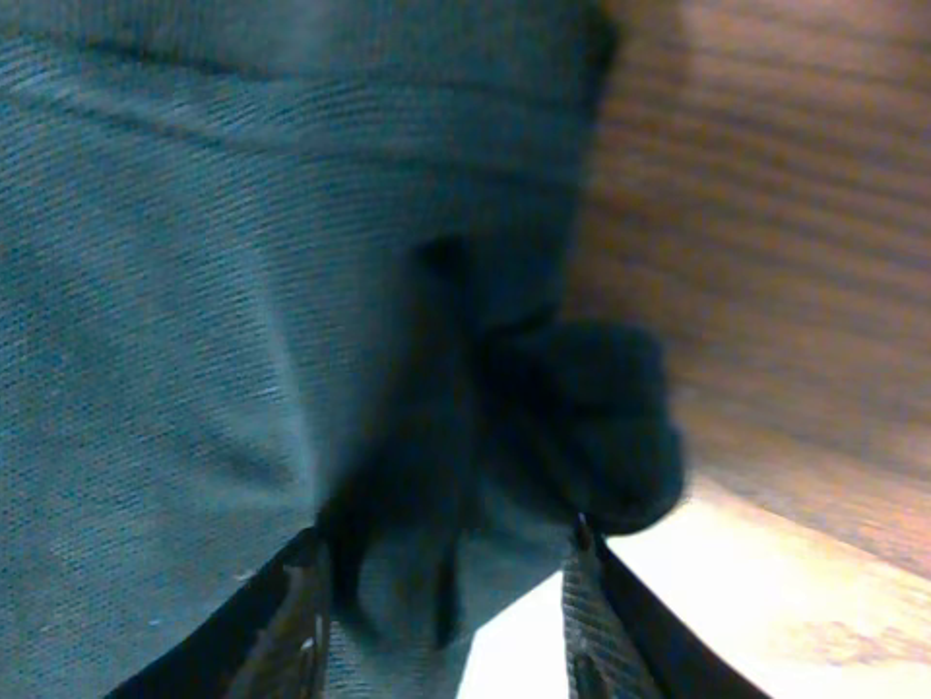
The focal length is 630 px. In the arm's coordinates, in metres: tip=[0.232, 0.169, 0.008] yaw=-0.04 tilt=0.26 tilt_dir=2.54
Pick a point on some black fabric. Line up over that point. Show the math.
Black fabric: at (154, 183)
Spot straight below the gripper: (461, 539)
Error right in the picture ≈ -0.049 m
Error up in the picture ≈ 0.056 m
Picture right, in the arm's axes = (cos(yaw), sin(yaw)) = (cos(-0.04), sin(-0.04)) = (0.999, -0.040)
Picture up, in the arm's axes = (-sin(yaw), cos(yaw)) = (0.040, 0.999)
Move = error right * picture right + error up * picture up = -0.049 * (0.999, -0.040) + 0.056 * (0.040, 0.999) = (-0.047, 0.058) m
Goal = tip + move = (0.232, 0.169) + (-0.047, 0.058) = (0.185, 0.227) m
Length of the move = sqrt((-0.047)^2 + 0.058^2) = 0.075 m
Lined up before the move (within 0.02 m)? 0.075 >= 0.02, so no
